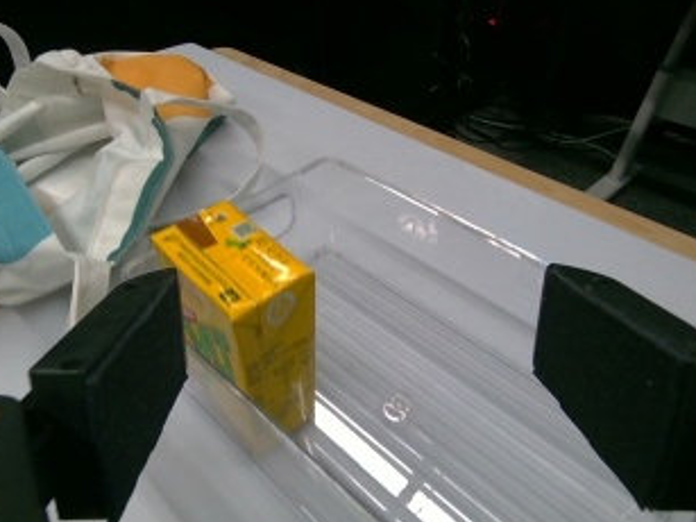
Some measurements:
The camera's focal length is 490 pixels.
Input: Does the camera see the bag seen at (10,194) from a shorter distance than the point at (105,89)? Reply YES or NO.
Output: YES
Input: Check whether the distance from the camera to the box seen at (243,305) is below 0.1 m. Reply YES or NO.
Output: NO
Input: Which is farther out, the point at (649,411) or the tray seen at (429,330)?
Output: the tray seen at (429,330)
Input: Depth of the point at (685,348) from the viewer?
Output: 7.0 cm
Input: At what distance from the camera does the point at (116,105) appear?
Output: 41.1 cm
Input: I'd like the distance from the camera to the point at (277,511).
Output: 23.8 cm
